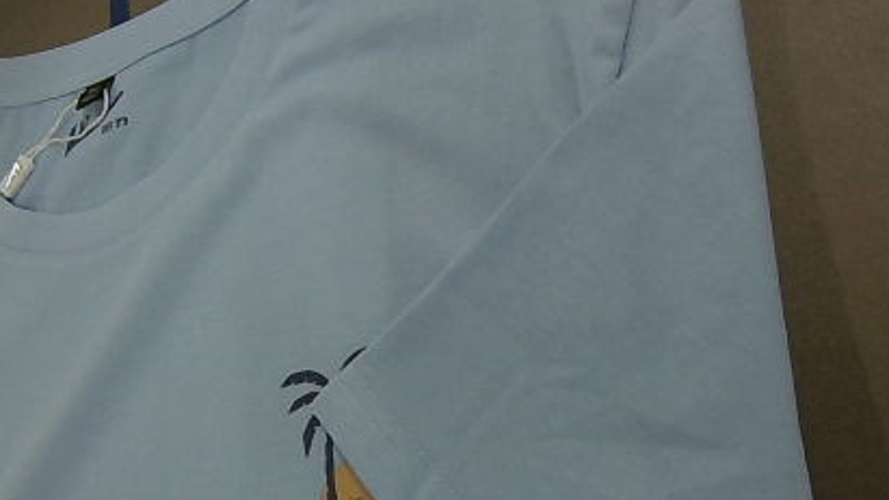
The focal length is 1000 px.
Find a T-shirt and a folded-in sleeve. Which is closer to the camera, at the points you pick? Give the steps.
T-shirt: at (334, 444), depth ≈ 32.8 cm
Folded-in sleeve: at (569, 423), depth ≈ 29.6 cm
Compare the depths: 29.6 < 32.8
Closer: folded-in sleeve
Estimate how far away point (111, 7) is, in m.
0.43
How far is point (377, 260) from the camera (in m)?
0.34
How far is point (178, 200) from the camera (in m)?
0.38
